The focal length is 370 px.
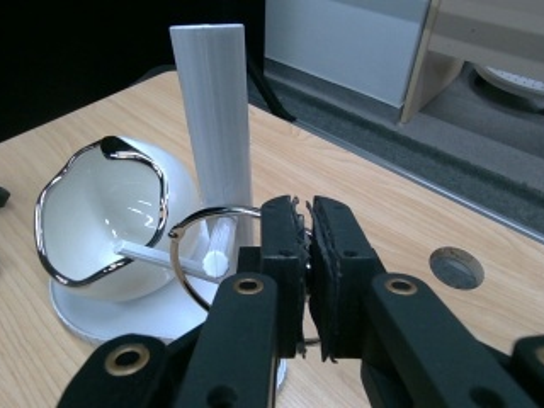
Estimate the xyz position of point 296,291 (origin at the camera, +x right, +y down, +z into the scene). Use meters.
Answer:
(0.005, 0.019, 0.079)

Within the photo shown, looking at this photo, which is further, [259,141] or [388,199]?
[259,141]

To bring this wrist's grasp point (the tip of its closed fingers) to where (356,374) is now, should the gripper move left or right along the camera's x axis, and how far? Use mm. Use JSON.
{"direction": "right", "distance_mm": 57}

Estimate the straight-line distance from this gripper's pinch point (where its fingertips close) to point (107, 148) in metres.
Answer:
0.220

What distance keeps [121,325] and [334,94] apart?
159.1 cm

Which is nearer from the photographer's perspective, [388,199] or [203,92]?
[203,92]

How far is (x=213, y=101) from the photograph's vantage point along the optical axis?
107 millimetres

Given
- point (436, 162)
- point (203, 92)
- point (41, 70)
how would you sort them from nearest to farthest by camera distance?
point (203, 92)
point (41, 70)
point (436, 162)

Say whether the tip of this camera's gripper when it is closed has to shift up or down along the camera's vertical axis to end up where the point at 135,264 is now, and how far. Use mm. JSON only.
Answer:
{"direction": "down", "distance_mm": 36}

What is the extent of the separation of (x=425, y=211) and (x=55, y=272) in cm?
35.8

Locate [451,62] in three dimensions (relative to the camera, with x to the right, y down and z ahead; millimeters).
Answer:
(807, -639, 1657)

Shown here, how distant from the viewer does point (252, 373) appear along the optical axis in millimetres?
50

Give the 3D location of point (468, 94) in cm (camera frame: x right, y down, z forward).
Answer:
(92.8, -51.9, 174.3)

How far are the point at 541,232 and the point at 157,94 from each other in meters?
1.220

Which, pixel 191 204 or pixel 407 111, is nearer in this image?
pixel 191 204

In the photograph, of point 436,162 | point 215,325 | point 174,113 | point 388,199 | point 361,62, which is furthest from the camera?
point 361,62

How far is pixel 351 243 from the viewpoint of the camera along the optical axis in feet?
0.265

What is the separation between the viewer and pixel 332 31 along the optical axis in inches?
60.80

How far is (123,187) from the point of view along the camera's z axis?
0.337 metres

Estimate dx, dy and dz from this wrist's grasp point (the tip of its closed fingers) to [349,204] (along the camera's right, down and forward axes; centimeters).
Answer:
(7.8, -0.6, 30.1)

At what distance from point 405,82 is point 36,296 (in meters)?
1.464

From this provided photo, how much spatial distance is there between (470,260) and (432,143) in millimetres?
1235

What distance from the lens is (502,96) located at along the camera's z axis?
172.5cm

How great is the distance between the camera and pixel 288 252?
80 millimetres

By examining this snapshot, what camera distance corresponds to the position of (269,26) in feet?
5.732

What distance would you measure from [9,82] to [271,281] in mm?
1318

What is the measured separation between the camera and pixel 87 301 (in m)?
0.315
